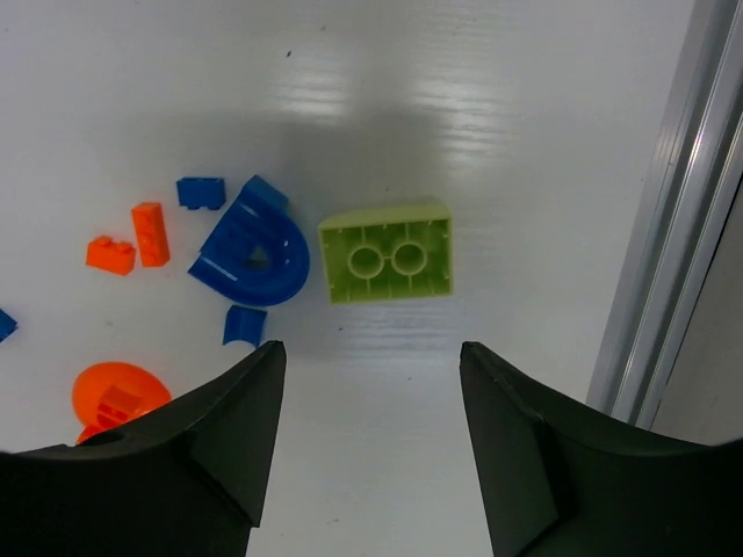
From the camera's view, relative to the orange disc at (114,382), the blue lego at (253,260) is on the right.
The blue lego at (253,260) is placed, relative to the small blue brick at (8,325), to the right in this shot.
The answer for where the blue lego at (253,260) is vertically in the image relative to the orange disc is up.
